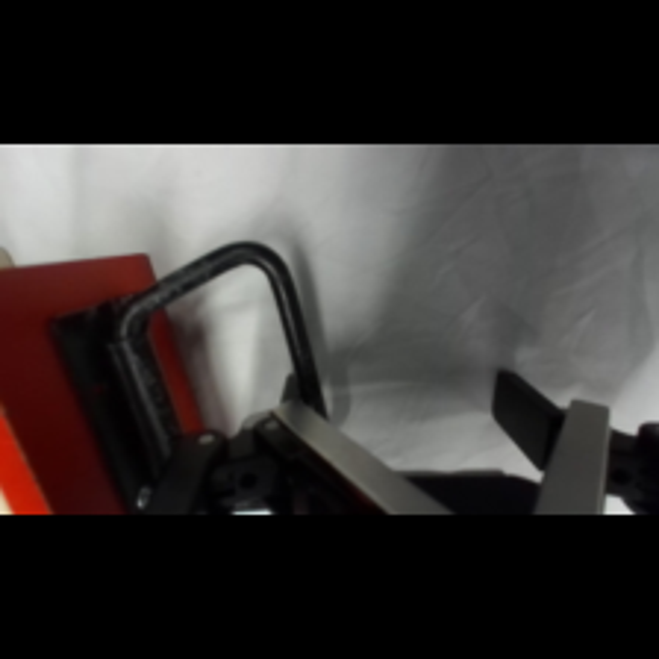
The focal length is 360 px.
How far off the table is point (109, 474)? 2.6 in
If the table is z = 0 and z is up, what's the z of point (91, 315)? 1.9 in
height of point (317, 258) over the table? 0.0 in
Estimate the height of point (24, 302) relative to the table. 2.6 in
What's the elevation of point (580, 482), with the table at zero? 3.0 in
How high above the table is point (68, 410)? 2.7 in
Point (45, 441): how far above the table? 3.0 in
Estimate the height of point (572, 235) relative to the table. 0.0 in
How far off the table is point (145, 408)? 2.0 in
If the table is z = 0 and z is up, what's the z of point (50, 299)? 2.3 in
